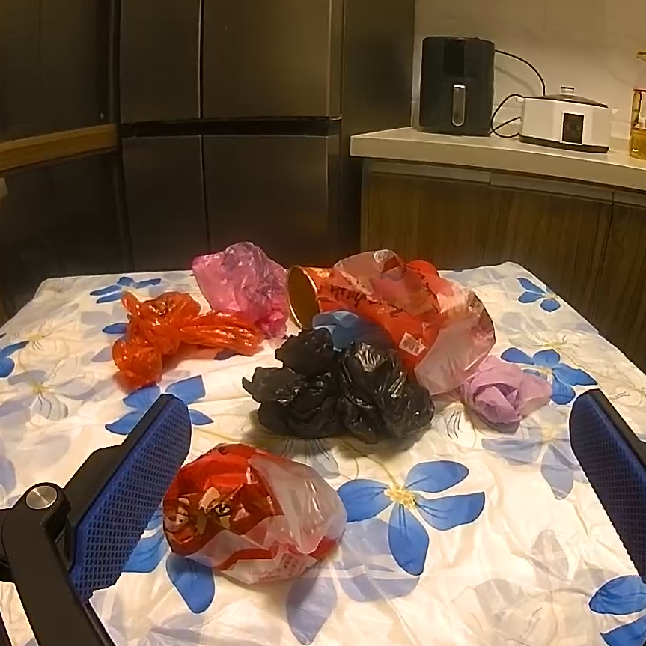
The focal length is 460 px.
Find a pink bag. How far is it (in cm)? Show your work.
Pixel: (242, 281)
Opposite edges: (196, 257), (289, 306)
Span in the image = √((289 - 196)² + (306 - 257)²) = 105 px
True span ≈ 11.3 cm
Depth = focal length · true span / span in the image = 460 · 11.3 / 105 = 49.5 cm
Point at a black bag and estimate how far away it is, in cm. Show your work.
Pixel: (343, 393)
Opposite edges: (250, 378), (428, 392)
Span in the image = √((428 - 250)² + (392 - 378)²) = 179 px
True span ≈ 13.0 cm
Depth = focal length · true span / span in the image = 460 · 13.0 / 179 = 33.4 cm
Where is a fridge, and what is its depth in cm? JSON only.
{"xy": [231, 30], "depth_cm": 96.2}
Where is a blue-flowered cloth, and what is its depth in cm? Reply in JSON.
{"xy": [456, 606], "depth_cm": 20.7}
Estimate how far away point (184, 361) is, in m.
0.42
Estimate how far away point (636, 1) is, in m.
1.18
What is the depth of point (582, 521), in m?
0.26
